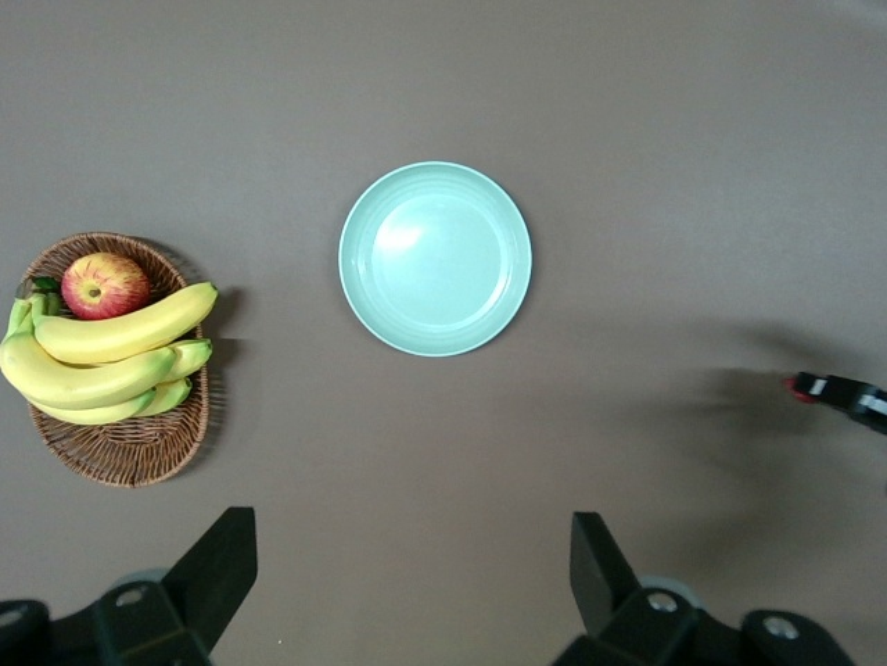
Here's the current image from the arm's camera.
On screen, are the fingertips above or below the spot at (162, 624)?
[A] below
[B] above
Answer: [B]
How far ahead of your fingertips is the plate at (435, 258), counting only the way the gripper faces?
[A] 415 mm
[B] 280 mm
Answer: [A]
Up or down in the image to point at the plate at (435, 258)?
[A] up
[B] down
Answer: [A]
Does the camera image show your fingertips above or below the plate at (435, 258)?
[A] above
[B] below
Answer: [B]
